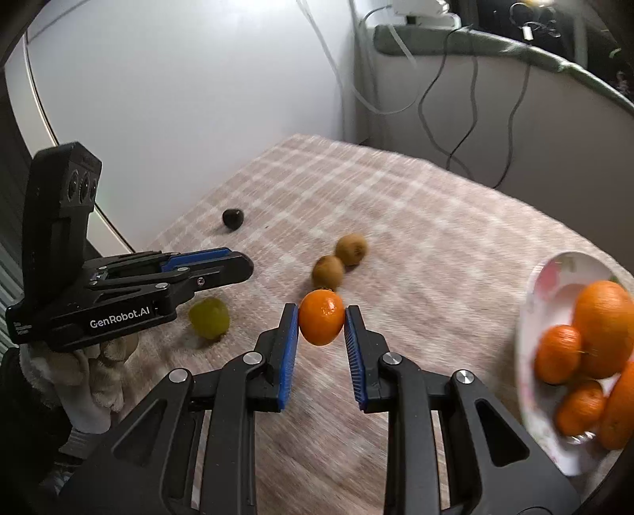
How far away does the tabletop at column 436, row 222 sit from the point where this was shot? 8.5 in
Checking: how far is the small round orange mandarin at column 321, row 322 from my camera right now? 4.4 in
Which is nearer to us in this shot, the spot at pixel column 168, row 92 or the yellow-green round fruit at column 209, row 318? the yellow-green round fruit at column 209, row 318
